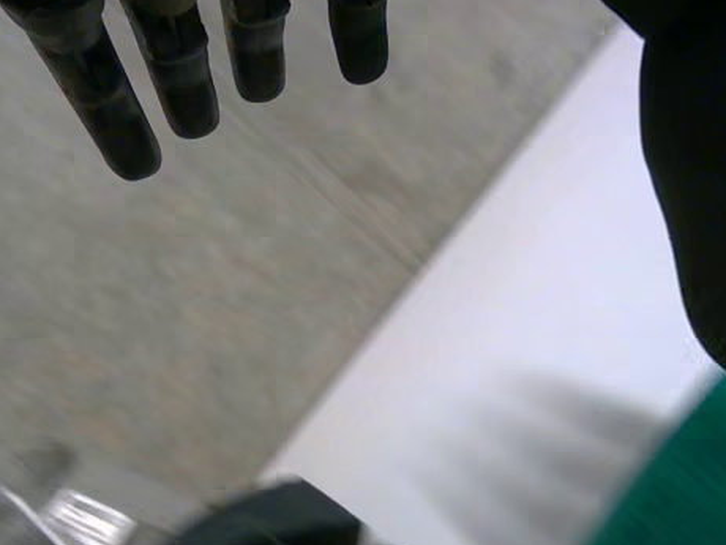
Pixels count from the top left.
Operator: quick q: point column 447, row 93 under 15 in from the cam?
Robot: No.
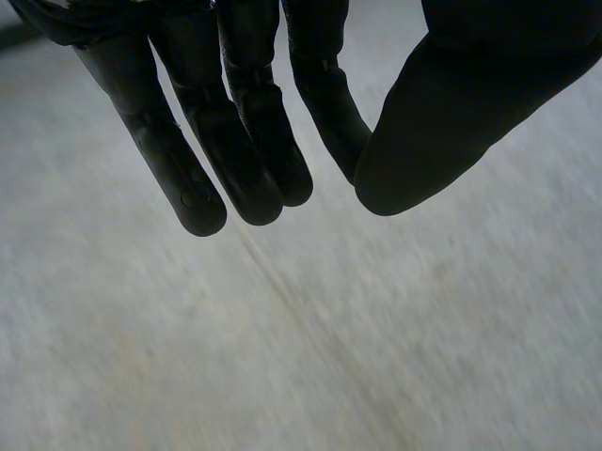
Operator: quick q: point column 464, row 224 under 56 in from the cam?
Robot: Yes.
